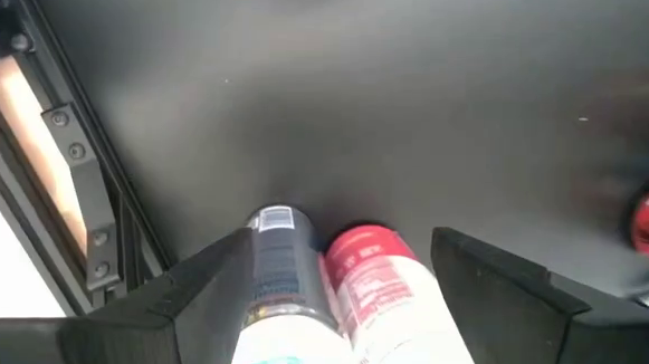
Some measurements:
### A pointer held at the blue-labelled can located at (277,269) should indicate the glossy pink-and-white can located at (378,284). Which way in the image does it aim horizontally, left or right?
right

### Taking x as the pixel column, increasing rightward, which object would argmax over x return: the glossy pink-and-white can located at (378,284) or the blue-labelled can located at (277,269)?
the glossy pink-and-white can

